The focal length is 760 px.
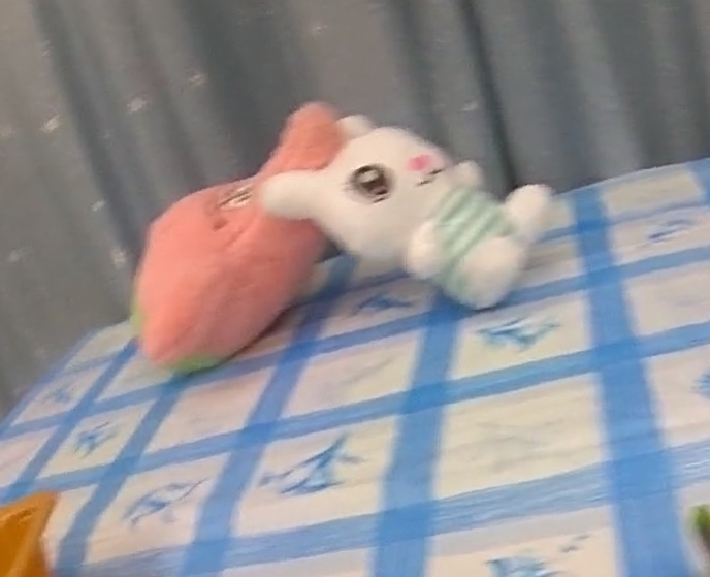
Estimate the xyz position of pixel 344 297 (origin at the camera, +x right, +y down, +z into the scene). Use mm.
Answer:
(-9, 8, 668)

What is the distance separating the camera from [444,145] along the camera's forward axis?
0.755 meters

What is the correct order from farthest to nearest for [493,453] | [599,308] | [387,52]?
1. [387,52]
2. [599,308]
3. [493,453]

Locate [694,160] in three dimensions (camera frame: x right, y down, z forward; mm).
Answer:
(316, -132, 684)

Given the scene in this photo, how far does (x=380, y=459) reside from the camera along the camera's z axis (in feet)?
1.373

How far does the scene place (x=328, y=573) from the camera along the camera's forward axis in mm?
351

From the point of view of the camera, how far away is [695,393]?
0.361m

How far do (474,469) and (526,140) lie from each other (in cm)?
45.5

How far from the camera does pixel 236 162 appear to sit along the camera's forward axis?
86.1 cm

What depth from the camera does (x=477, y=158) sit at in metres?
0.757

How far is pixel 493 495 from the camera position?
0.355m

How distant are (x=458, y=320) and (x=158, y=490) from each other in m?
0.237

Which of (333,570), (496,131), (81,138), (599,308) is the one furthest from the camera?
(81,138)

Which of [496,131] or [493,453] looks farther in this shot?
[496,131]

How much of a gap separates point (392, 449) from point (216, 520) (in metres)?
0.111

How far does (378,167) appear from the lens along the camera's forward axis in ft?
1.723

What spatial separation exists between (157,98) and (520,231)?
1.540 feet

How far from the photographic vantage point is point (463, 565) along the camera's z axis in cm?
32.1

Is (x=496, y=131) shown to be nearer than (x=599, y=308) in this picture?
No

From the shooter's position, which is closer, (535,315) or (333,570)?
(333,570)

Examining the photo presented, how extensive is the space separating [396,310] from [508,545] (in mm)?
298

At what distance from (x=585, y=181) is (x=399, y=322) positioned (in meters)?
0.284

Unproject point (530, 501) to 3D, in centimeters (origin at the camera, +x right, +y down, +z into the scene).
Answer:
(8.0, 9.8, 34.0)
